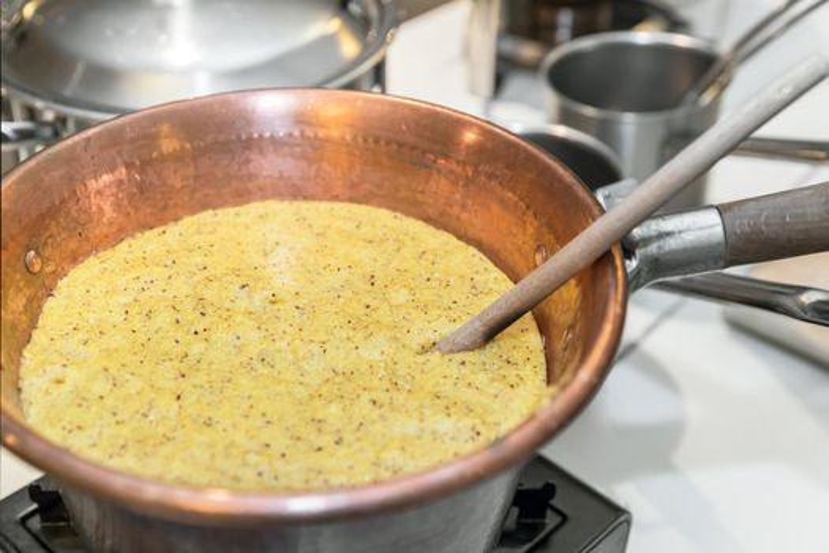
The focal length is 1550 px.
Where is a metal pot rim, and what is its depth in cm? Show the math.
Position in the image: (622, 40)
Endpoints: (539, 76), (717, 54)
Size in the image = sqrt((717 - 539)^2 + (76 - 54)^2) = 179 px
Real size ≈ 14.3 cm
Distance = focal length * real size / size in the image = 1550 * 14.3 / 179 = 123.8 cm
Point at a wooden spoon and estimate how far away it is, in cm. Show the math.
Position in the image: (635, 207)
Endpoints: (446, 353), (825, 59)
Size in the image = sqrt((825 - 446)^2 + (353 - 59)^2) = 480 px
Real size ≈ 21.2 cm
Distance = focal length * real size / size in the image = 1550 * 21.2 / 480 = 68.5 cm
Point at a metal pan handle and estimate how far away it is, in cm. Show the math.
Position in the image: (757, 294)
Endpoints: (656, 283), (828, 307)
Size in the image = sqrt((828 - 656)^2 + (307 - 283)^2) = 174 px
Real size ≈ 8.8 cm
Distance = focal length * real size / size in the image = 1550 * 8.8 / 174 = 78.4 cm
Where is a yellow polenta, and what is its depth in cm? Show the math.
Position in the image: (277, 349)
Endpoints: (26, 359), (537, 345)
Size in the image = sqrt((537 - 26)^2 + (359 - 345)^2) = 511 px
Real size ≈ 24.8 cm
Distance = focal length * real size / size in the image = 1550 * 24.8 / 511 = 75.2 cm
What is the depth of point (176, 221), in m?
0.828
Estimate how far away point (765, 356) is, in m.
1.025
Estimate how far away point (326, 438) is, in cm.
69.9
